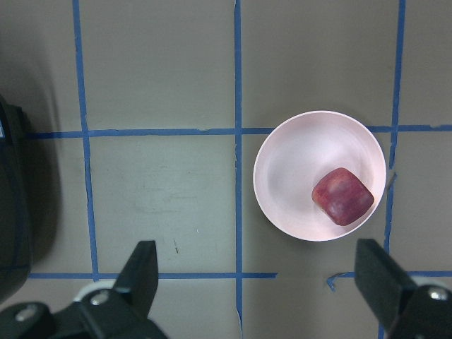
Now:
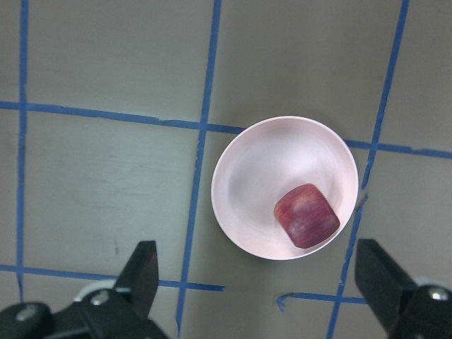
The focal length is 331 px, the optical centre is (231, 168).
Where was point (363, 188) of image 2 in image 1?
[391, 168]
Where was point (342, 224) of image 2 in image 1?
[376, 200]
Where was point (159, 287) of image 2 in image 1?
[217, 279]
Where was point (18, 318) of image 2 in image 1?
on the gripper
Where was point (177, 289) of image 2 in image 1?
[234, 279]
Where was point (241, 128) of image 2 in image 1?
[271, 128]
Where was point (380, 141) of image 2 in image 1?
[399, 123]
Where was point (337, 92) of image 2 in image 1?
[354, 83]
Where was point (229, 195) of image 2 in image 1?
[269, 188]
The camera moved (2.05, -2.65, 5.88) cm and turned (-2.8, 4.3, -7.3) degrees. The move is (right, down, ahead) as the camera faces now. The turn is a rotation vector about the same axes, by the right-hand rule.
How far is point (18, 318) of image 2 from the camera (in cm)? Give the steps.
Match in image 1: it moves with the camera, so can't triangulate
Depth by eye ~ 8.9 cm
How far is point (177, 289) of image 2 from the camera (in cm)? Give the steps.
Match in image 1: (234, 279)
Lens distortion: small
With the camera's turn undone = (234, 279) rotated by (2.8, -4.3, 7.3) degrees = (196, 260)
Disparity in y = 260 - 289 = -29 px
Pixels from centre = 260 - 168 = 92 px
Depth = (focal length * move down - pixels from centre * move ahead) / disparity = (331 * (-2.65) - 92 * 5.88) / (-29) = (-877.15 - 540.96) / (-29) = -1418.11 / (-29) = 48.9 cm
